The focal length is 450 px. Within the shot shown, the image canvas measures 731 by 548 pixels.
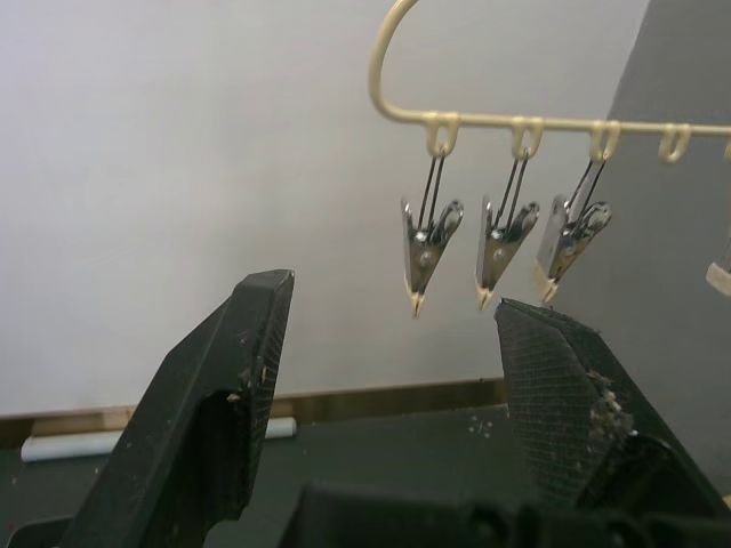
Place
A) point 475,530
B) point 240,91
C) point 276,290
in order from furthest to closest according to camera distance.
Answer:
point 240,91, point 276,290, point 475,530

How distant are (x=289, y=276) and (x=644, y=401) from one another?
0.07 m

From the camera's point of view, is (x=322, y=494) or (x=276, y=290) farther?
(x=276, y=290)

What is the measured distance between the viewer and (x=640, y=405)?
0.217 feet

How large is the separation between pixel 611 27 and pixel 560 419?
0.73 metres

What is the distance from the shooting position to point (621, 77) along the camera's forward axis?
67.1cm

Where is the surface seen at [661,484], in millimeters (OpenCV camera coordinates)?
(41, 29, 63)

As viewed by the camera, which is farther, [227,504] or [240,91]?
[240,91]

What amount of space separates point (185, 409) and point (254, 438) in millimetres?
13

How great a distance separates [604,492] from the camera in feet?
0.22

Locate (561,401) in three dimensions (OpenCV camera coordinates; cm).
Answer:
(3.3, 2.2, 7.6)

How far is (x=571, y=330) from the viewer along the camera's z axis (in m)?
0.08

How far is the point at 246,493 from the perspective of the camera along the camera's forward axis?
73 millimetres

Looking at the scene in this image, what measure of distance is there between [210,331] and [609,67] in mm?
761

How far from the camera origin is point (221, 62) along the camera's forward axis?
553 mm

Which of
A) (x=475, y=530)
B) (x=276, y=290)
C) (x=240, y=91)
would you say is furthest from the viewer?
(x=240, y=91)

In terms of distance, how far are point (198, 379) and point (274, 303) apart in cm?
2.1

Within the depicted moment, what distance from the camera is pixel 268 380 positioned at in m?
0.08

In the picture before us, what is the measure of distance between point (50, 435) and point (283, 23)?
0.83 meters

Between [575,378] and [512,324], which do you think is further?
[512,324]

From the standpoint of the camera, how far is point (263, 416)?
0.07 m

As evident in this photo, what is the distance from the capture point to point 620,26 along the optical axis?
2.065ft

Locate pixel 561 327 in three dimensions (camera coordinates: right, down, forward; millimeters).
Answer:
(36, 10, 82)
